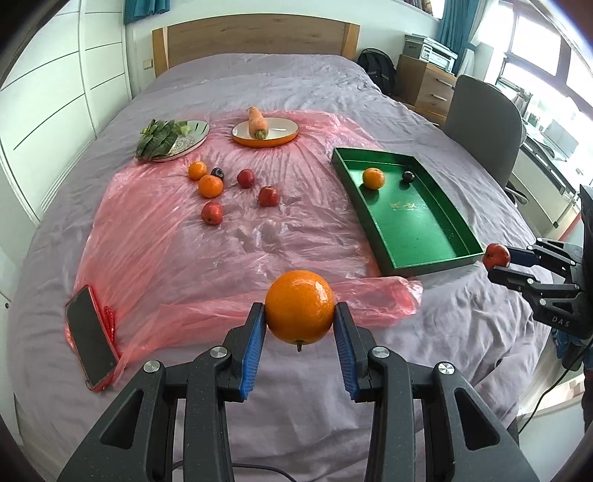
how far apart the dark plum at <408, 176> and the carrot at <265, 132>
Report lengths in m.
Around 0.340m.
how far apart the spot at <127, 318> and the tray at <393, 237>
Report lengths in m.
Around 0.413m.
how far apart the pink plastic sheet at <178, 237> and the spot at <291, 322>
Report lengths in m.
Around 0.270m.
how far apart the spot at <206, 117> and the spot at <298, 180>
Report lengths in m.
Around 0.409m.
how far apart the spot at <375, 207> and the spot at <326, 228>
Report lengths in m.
Around 0.115m.
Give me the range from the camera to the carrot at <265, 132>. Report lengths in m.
Around 0.481m.
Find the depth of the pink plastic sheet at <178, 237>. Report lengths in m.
Around 0.307m.
